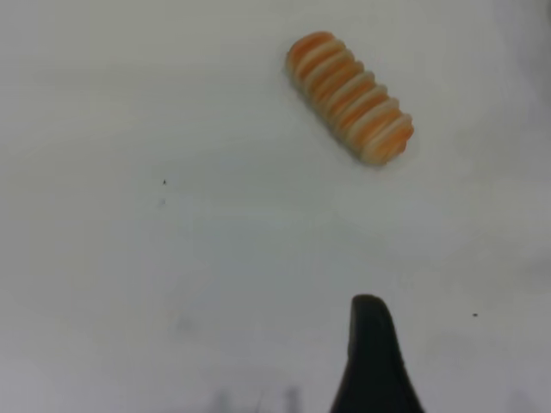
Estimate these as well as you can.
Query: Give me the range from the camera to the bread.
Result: 18.6in
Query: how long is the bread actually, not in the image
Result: 5.7in
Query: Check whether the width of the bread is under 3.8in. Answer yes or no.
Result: yes
